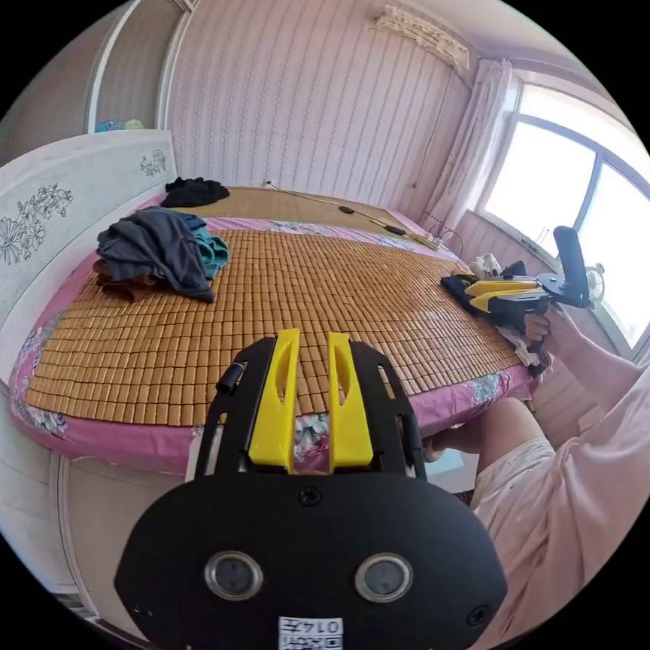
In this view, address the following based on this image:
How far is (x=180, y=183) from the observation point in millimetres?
1082

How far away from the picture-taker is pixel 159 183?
1.085 metres

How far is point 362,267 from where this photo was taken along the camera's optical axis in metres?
0.847

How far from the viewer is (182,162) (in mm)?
1188

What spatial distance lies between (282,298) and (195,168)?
5.570 ft

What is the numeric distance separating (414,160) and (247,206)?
1768mm

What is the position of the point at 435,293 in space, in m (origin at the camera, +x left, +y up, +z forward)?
(-0.487, 0.138, 0.853)

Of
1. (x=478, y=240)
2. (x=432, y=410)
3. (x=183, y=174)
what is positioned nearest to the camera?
(x=432, y=410)

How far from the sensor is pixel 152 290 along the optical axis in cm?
48.3

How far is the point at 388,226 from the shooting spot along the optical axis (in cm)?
143.4

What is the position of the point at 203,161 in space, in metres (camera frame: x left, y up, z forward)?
(0.982, 1.351, 1.250)

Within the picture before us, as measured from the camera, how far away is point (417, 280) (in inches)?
35.44

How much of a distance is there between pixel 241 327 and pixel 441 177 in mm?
2557

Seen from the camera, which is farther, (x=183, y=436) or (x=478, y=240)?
(x=478, y=240)

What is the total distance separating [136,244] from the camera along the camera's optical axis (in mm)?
349

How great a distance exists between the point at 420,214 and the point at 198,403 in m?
2.702

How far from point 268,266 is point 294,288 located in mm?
144

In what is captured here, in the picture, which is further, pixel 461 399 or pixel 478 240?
pixel 478 240

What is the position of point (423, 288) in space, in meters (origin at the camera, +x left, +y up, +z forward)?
(-0.431, 0.160, 0.860)

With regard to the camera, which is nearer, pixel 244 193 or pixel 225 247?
pixel 225 247

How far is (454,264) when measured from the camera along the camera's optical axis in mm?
1282

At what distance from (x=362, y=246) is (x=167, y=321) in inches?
36.27

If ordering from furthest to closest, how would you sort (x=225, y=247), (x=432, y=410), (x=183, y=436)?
(x=225, y=247), (x=432, y=410), (x=183, y=436)
